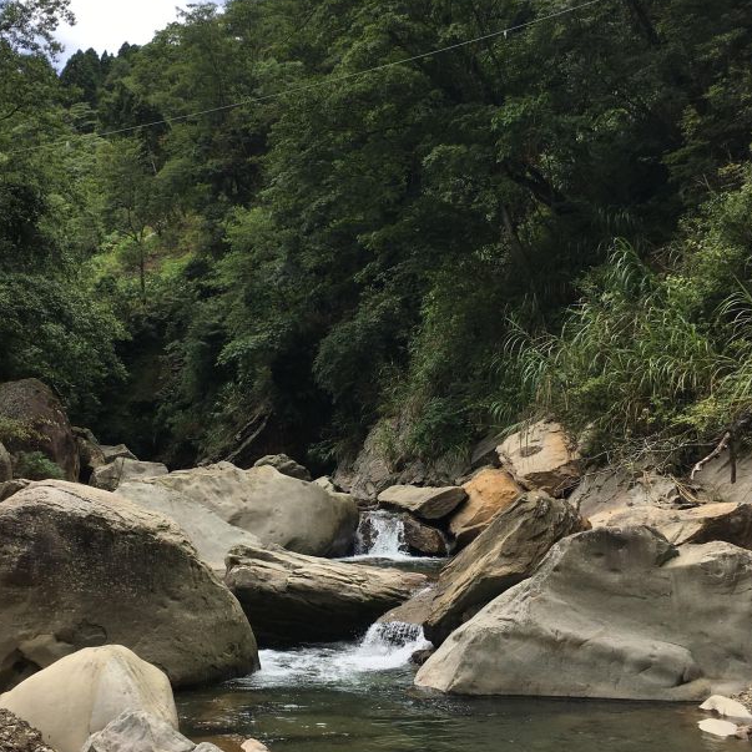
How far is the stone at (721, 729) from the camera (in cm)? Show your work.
Opposite edges: (697, 722), (740, 734)
Actual span ≈ 27.1 cm
Apparent span = √((740 − 697)² + (734 − 722)²) = 45 px
Focal length ≈ 970 px
Depth = focal length × actual span ÷ apparent span = 970 × 27.1 ÷ 45 = 584.2 cm
